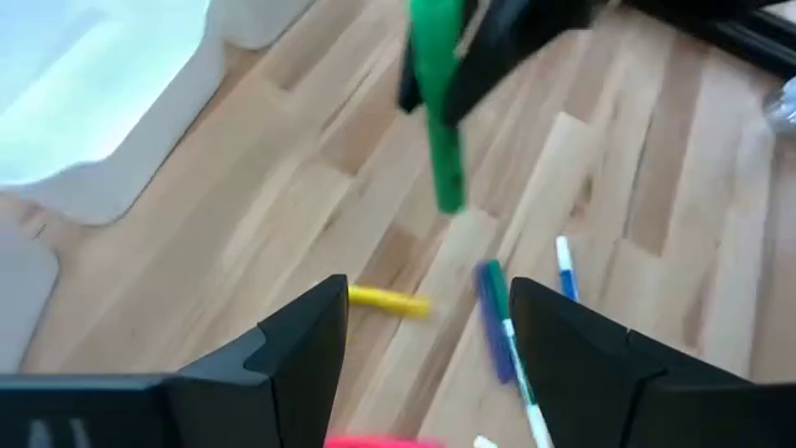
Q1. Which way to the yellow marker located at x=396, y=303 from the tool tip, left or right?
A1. left

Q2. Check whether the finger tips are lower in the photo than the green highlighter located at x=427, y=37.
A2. yes

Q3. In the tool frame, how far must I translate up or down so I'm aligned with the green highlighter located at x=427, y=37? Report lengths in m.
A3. up by 0.071 m

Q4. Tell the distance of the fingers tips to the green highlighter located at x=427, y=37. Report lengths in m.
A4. around 0.096 m

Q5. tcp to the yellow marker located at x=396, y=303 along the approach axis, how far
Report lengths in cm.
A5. around 16.0 cm

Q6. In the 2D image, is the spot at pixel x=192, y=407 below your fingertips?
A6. yes

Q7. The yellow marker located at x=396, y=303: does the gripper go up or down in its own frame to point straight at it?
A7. down

